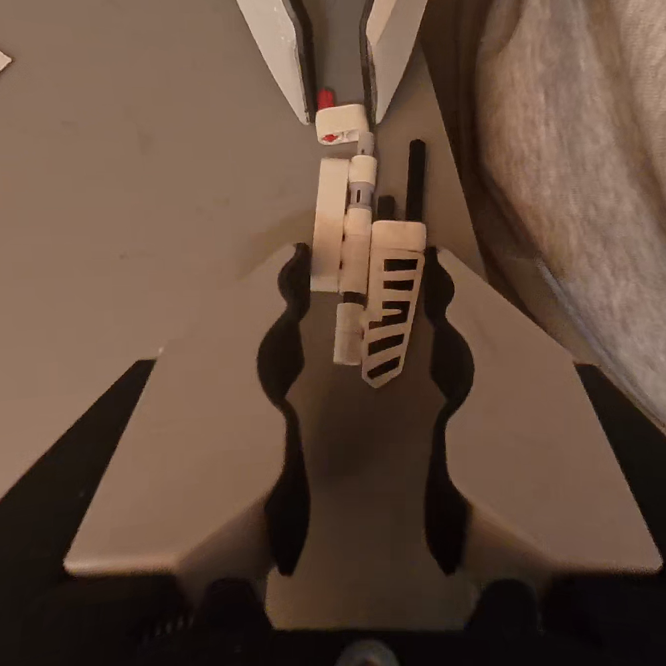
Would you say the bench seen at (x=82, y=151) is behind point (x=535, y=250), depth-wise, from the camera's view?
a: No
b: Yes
a
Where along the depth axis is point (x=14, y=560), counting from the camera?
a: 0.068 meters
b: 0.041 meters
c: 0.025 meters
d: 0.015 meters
a
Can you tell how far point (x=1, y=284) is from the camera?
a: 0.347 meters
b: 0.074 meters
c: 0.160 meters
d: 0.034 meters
c
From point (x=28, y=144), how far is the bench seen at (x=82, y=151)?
0.016 meters.
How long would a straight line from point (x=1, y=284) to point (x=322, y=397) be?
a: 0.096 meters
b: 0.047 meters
a
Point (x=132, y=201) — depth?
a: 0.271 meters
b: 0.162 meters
b
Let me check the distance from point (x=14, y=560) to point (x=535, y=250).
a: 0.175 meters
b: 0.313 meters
a
